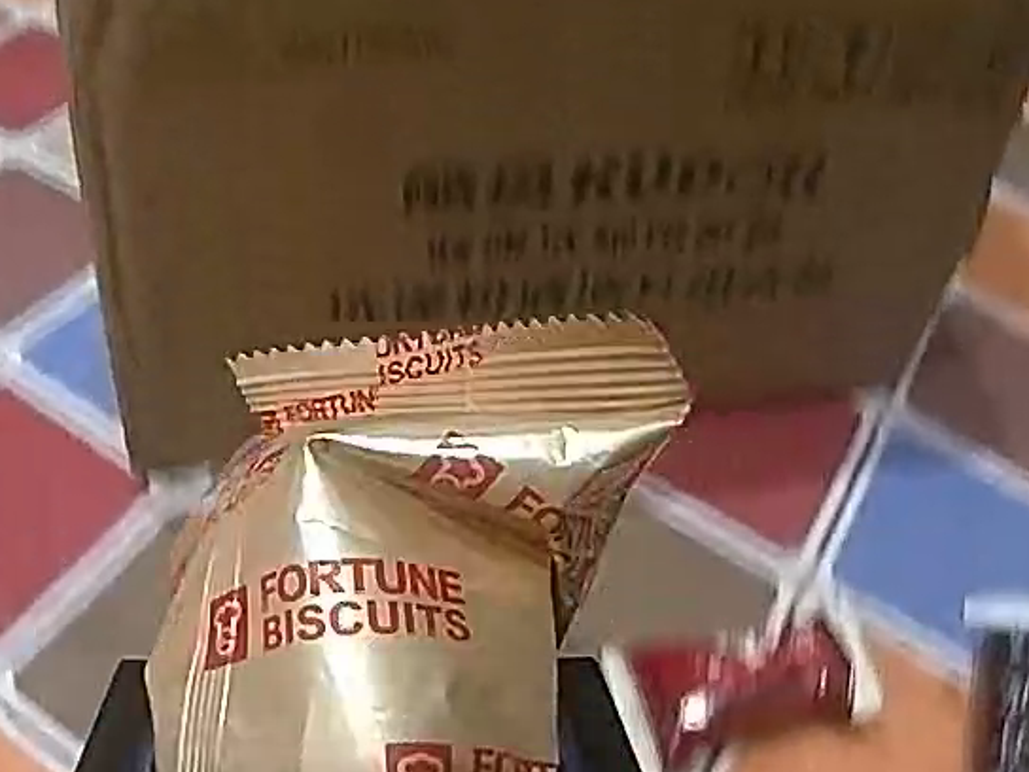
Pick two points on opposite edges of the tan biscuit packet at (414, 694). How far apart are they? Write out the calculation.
Physical size ~ 3.6 cm
Edge pixels: (152, 661), (556, 713)
Size in pixels = sqrt((556 - 152)**2 + (713 - 661)**2) = 407 px
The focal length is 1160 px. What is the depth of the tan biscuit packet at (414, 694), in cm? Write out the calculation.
Distance = focal length * physical size / size in pixels = 1160 * 3.6 / 407 = 10.3 cm
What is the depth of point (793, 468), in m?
0.31
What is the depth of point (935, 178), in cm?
26.4
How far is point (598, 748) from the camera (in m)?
0.10
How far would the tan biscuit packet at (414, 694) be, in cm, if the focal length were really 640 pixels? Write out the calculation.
Distance = focal length * physical size / size in pixels = 640 * 3.6 / 407 = 5.7 cm
